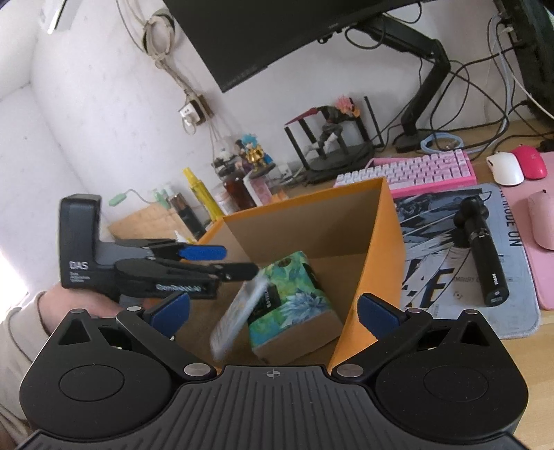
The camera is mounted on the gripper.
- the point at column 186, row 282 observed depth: 18.0 centimetres
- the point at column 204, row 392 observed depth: 4.8 centimetres
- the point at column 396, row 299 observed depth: 24.9 centimetres
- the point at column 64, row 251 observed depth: 14.7 centimetres
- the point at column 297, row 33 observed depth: 37.7 centimetres
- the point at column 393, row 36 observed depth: 40.0 centimetres
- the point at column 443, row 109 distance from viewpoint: 51.9 centimetres
